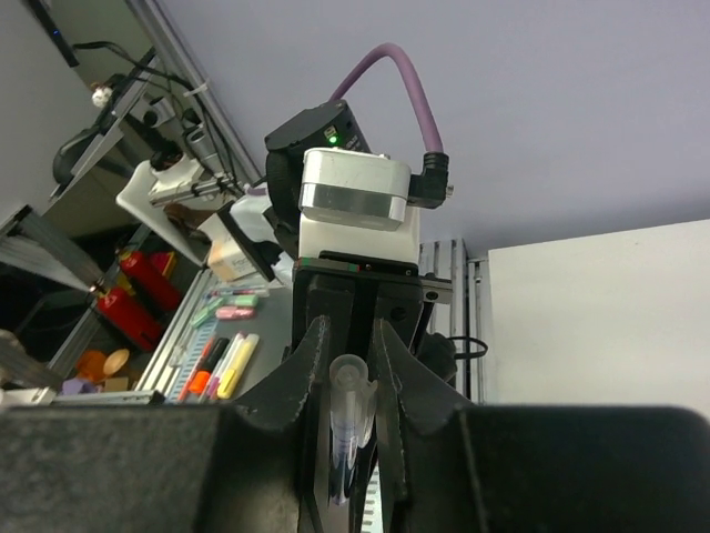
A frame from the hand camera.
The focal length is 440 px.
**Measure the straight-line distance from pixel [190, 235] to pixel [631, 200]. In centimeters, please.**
138

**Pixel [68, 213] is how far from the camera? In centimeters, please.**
263

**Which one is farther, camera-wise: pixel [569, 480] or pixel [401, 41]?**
pixel [401, 41]

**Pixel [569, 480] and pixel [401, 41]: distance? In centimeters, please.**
58

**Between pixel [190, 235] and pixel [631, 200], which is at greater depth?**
pixel [190, 235]

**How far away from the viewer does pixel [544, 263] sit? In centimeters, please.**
65

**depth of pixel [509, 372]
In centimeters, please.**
55

